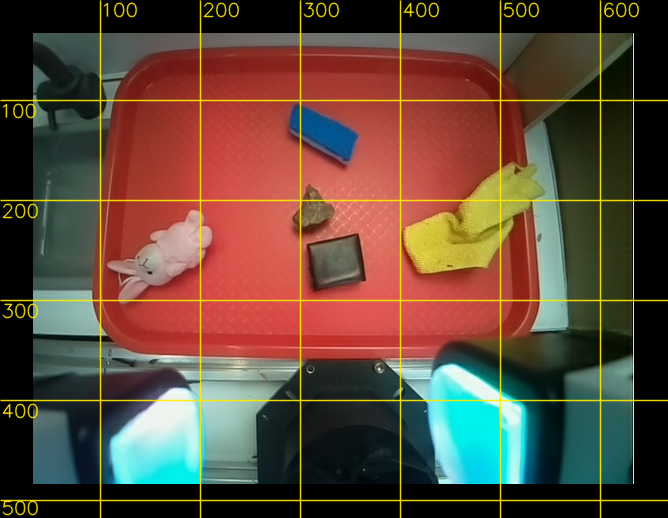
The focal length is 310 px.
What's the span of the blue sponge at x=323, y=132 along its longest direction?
7.2 cm

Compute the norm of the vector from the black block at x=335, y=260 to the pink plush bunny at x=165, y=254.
15.7 cm

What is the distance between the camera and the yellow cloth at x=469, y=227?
29.6 cm

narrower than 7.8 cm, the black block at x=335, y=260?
yep

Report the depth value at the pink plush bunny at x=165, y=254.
28.0 cm

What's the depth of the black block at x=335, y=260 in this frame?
28.8 cm

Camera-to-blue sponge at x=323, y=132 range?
30.8 cm

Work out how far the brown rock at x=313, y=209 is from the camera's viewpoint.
29.5 cm

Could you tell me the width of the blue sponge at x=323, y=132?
3.3 cm

